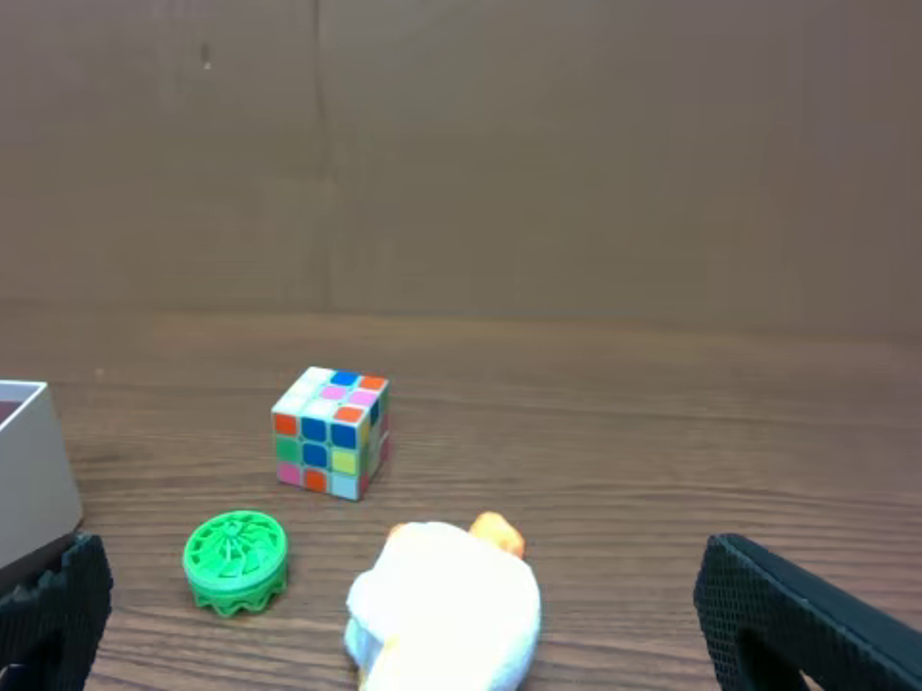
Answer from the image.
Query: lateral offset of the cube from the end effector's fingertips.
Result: Left by 3.8 centimeters.
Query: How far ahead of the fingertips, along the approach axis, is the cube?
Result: About 25.1 centimeters.
